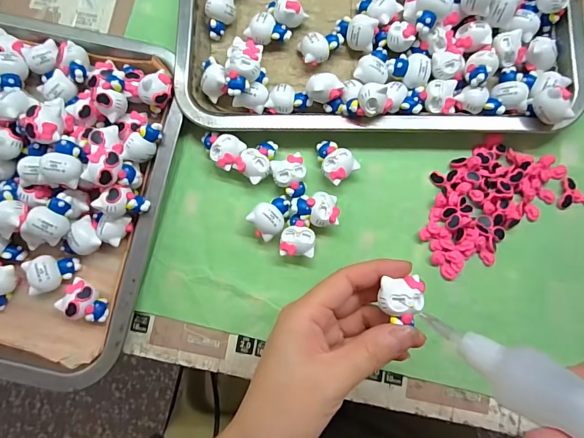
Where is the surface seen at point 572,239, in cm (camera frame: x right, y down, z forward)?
(21.1, 1.5, 28.4)

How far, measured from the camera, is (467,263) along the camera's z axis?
11.18 inches

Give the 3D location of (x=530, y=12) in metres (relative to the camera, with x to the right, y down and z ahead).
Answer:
(0.182, -0.158, 0.280)

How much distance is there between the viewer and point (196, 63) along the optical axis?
296 millimetres

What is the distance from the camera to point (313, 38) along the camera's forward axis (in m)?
0.28

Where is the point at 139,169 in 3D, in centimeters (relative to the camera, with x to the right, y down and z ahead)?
(-11.5, -3.8, 28.9)

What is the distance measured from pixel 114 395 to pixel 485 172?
3.568 ft

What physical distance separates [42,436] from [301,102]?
1204 mm

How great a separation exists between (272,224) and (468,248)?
0.14 meters

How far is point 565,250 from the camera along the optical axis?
11.14 inches

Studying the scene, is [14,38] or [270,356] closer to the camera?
[270,356]

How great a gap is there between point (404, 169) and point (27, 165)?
27.5 centimetres

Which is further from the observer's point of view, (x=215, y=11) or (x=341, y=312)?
(x=215, y=11)

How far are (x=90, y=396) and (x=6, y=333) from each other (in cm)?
90.2

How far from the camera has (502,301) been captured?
0.28 metres

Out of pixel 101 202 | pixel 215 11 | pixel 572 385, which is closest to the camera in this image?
pixel 572 385

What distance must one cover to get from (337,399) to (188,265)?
0.504 ft

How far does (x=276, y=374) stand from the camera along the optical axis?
0.653 ft

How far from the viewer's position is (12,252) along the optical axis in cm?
28.6

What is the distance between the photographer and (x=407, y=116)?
27.9 cm

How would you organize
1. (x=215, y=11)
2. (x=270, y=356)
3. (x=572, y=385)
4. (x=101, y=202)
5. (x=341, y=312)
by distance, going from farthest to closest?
1. (x=215, y=11)
2. (x=101, y=202)
3. (x=341, y=312)
4. (x=270, y=356)
5. (x=572, y=385)

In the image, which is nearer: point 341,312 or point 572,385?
point 572,385

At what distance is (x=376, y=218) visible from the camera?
290 millimetres
